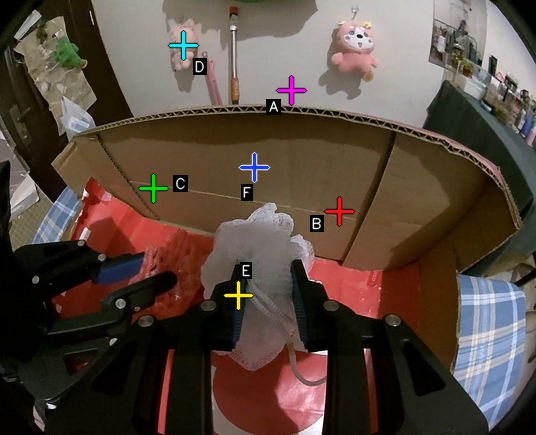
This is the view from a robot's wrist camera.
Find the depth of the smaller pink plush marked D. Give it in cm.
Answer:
64.1 cm
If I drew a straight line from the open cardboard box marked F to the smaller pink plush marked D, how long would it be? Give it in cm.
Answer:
97.0 cm
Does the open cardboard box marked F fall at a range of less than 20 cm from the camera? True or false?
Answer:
true
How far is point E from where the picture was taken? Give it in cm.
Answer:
8.7 cm
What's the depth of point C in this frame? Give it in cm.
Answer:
17.0 cm
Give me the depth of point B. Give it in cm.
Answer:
12.3 cm
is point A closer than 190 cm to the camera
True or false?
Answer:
true
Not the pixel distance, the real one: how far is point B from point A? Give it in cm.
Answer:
92.3 cm
